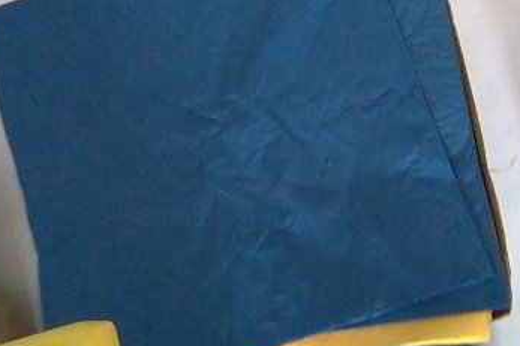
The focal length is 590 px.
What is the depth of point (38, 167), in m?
0.279
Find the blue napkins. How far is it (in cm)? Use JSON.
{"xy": [243, 128], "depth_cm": 27.9}
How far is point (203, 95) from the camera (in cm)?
28.4
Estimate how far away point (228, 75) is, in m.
0.285
